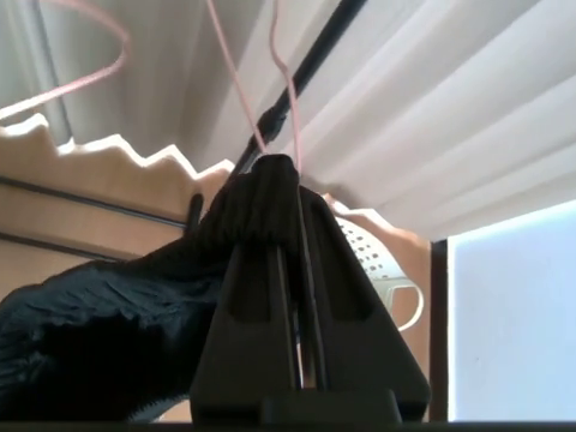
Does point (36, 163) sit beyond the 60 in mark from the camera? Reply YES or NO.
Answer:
NO.
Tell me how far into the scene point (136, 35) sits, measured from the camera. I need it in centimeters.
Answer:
78.3
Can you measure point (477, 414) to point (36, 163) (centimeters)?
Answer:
160.8
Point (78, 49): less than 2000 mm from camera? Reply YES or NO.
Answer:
YES.
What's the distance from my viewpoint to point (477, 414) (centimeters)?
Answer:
128.3
